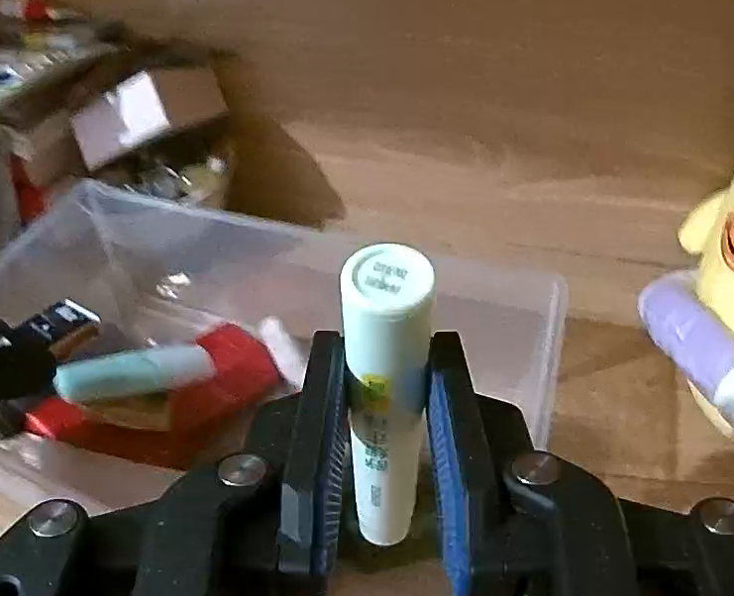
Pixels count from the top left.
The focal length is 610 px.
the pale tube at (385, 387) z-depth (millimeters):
112
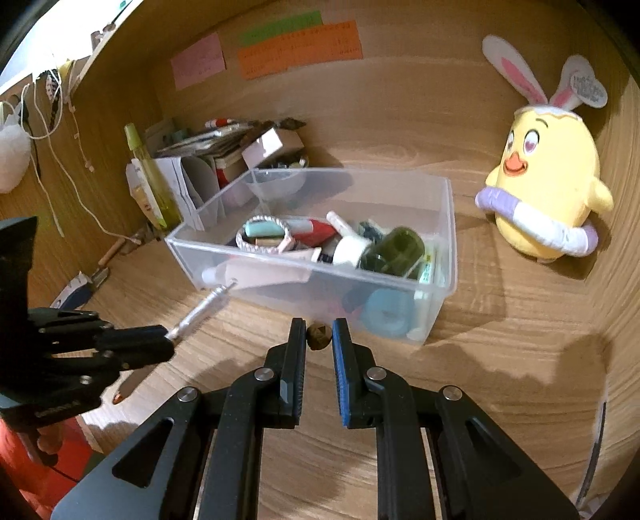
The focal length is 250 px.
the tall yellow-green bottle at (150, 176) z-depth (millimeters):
321
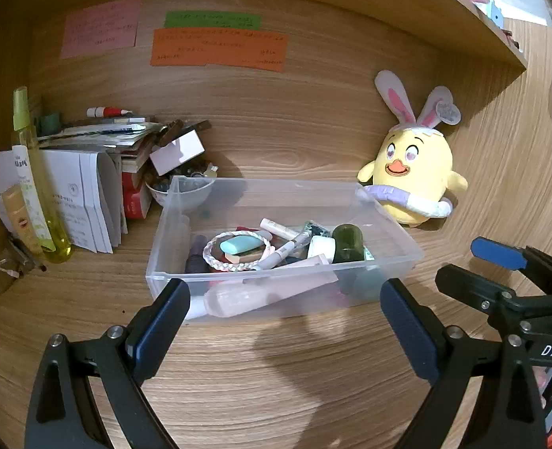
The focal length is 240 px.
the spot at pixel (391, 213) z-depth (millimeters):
372
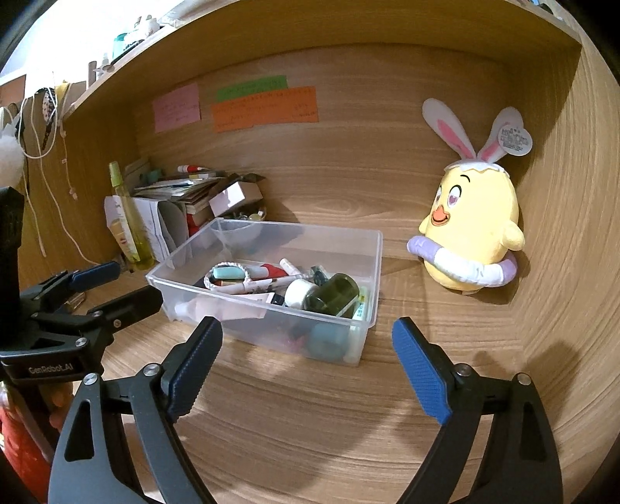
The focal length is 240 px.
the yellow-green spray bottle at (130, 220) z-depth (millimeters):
351
